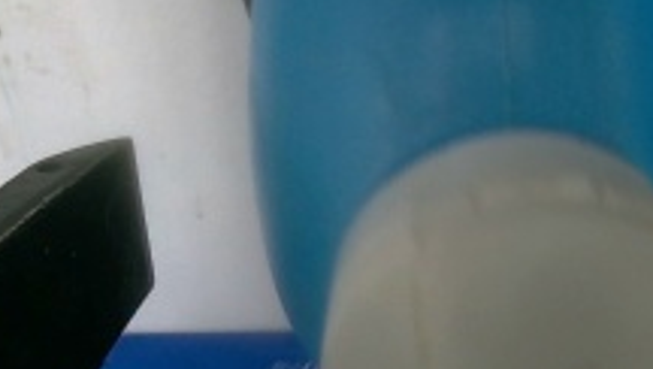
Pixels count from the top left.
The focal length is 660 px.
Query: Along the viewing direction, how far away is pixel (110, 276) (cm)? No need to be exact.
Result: 9 centimetres
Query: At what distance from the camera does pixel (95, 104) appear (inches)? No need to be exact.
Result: 12 inches
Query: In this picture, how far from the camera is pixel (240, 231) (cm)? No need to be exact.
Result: 31 centimetres
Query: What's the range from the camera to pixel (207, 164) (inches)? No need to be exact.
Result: 12 inches
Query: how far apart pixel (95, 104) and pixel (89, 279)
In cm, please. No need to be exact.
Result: 23 centimetres
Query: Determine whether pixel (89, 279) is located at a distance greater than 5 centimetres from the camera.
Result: yes
